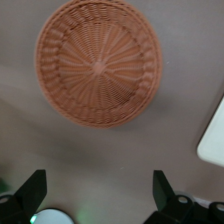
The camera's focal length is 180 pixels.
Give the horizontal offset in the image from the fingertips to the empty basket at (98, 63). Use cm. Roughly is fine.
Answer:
3 cm to the left or so.
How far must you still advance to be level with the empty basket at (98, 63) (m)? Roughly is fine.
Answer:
Estimated 0.32 m.
